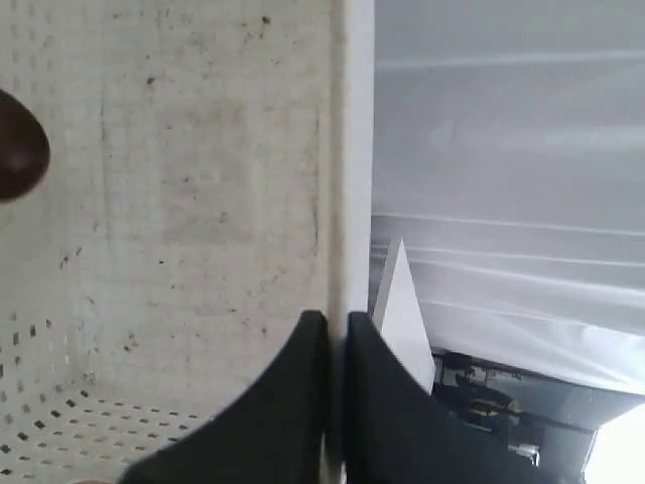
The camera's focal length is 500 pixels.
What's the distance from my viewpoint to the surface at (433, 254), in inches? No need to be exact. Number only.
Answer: 51
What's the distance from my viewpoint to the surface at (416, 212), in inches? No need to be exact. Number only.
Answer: 45
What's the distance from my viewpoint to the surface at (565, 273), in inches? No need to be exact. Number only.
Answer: 46
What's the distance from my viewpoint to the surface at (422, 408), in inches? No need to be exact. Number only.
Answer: 3
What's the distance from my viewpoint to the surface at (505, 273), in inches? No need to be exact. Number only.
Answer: 50
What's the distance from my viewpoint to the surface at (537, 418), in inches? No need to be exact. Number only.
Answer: 90
